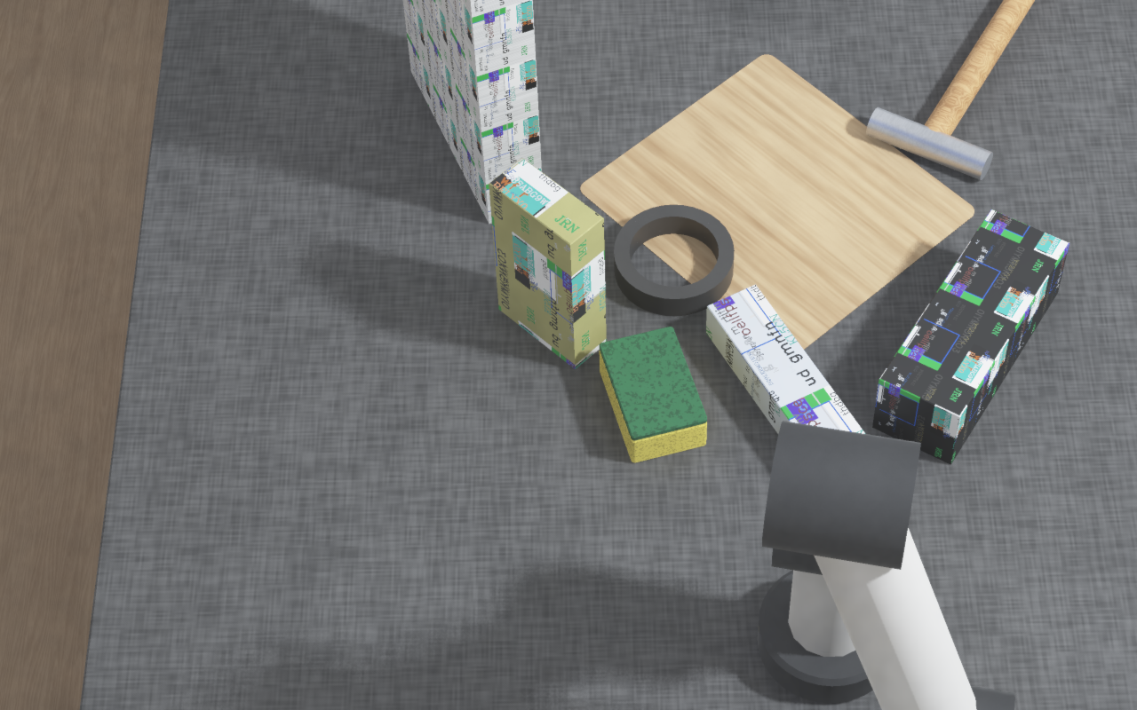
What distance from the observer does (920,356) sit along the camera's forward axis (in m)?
1.907

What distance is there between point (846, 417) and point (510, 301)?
11.88 inches

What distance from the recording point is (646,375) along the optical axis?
6.363 feet

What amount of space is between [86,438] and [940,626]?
5.103ft

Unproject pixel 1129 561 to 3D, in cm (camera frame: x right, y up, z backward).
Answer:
(43.9, -16.2, -187.2)

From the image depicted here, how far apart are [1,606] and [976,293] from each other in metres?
1.335

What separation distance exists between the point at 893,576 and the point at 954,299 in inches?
18.09

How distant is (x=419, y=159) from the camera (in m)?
2.132

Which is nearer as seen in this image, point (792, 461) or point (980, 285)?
point (792, 461)

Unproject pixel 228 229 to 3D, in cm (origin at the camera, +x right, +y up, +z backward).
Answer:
(-29.7, 11.0, -209.0)

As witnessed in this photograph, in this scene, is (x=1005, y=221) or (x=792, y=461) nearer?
(x=792, y=461)

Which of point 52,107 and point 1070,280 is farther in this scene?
point 52,107

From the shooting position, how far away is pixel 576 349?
1972 millimetres

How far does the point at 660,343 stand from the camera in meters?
1.958

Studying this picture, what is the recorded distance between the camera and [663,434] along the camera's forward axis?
1914 mm

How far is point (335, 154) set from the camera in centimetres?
213.8

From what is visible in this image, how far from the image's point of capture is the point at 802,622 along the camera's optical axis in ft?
5.808
